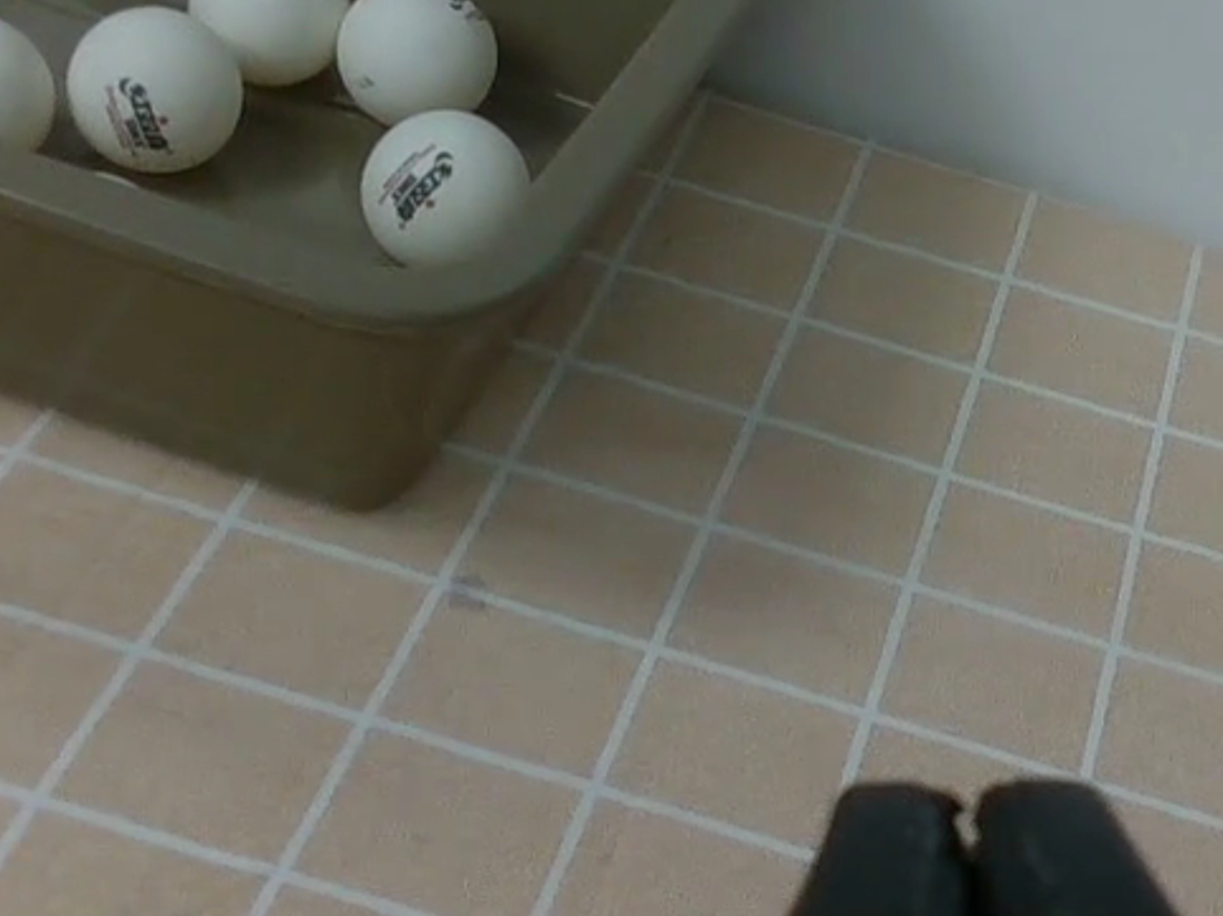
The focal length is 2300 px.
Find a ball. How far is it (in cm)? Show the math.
Location: (148, 77)
Endpoints: (67, 90), (242, 90)
Size in pixels = 242 − 67 = 175 px
Actual size ≈ 4.0 cm
Depth = focal length × actual size ÷ size in pixels = 2300 × 4.0 ÷ 175 = 52.6 cm
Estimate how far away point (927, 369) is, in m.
0.572
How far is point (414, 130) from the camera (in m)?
0.542
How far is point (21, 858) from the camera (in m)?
0.423
